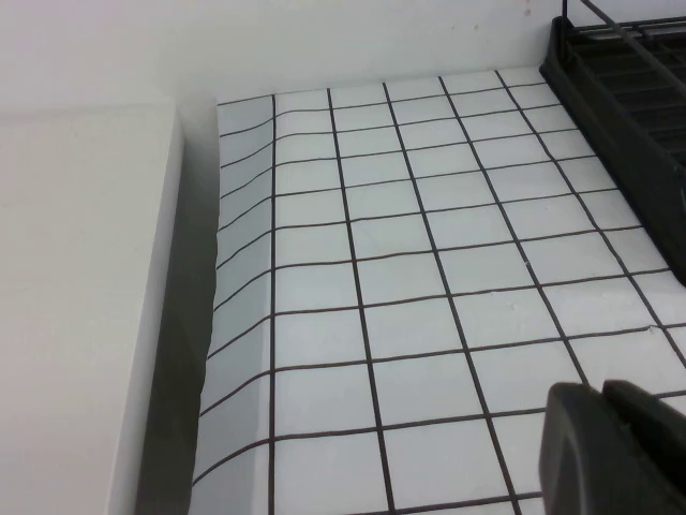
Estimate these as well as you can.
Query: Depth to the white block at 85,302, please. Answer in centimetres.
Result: 40.6
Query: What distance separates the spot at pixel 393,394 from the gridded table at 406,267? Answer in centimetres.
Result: 10.0
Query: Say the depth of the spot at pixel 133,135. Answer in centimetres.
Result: 57.6
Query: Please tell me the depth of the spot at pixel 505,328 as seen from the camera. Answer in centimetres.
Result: 35.5
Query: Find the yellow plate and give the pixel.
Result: no yellow plate visible
